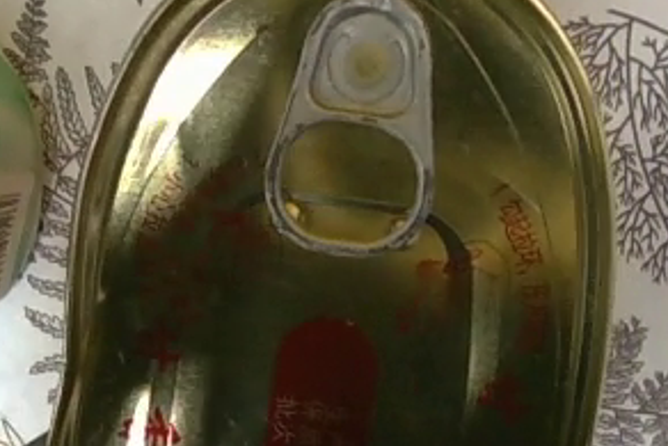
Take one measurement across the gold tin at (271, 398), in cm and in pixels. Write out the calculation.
Physical span ≈ 6.7 cm
Edge pixels: (66, 377), (592, 431)
Apparent span = √((592 − 66)² + (431 − 377)²) = 529 px
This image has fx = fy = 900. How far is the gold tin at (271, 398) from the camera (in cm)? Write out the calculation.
Distance from the camera = focal length × physical span ÷ apparent span = 900 × 6.7 ÷ 529 = 11.4 cm
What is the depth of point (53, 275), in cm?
16.0
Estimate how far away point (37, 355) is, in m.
0.164
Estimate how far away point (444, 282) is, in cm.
10.8
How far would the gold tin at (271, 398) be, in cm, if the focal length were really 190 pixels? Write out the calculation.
Distance from the camera = focal length × physical span ÷ apparent span = 190 × 6.7 ÷ 529 = 2.4 cm
